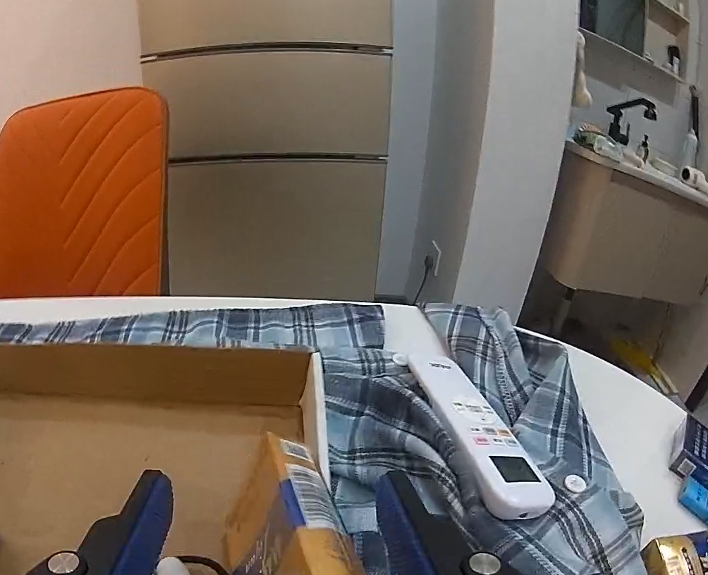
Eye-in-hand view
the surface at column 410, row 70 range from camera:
132 cm
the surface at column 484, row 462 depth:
19 cm
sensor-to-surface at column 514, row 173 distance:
104 cm
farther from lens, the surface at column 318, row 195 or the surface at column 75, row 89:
The surface at column 75, row 89
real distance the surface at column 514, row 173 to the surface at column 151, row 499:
112 cm
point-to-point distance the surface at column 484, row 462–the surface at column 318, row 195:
83 cm
